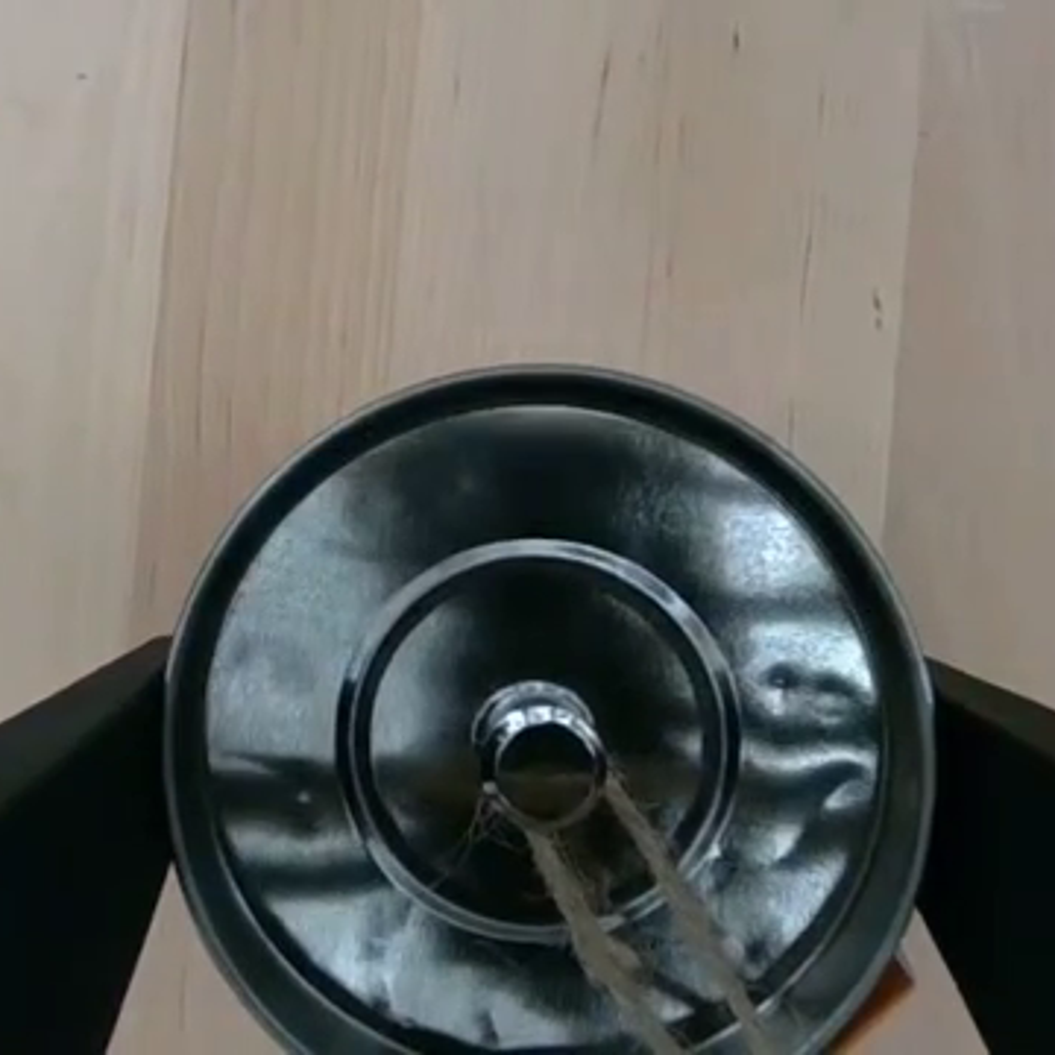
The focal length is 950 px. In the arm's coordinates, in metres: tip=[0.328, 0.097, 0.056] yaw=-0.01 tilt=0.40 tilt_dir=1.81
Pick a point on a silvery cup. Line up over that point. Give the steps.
Silvery cup: at (543, 719)
Where the gripper would land: (531, 685)
Offset right in the picture ≈ 0.001 m
Offset up in the picture ≈ 0.000 m
Picture right, in the arm's axes = (cos(yaw), sin(yaw)) = (cos(-0.01), sin(-0.01)) = (1.000, -0.010)
Picture up, in the arm's axes = (-sin(yaw), cos(yaw)) = (0.010, 1.000)
Move = offset right × picture right + offset up × picture up = 0.001 × (1.000, -0.010) + 0.000 × (0.010, 1.000) = (0.001, 0.000) m
Goal = tip + move = (0.328, 0.097) + (0.001, 0.000) = (0.329, 0.097) m
Distance to move = √(0.001² + 0.000²) = 0.001 m
Lined up to begin with (within 0.02 m)? 0.001 < 0.02, so yes
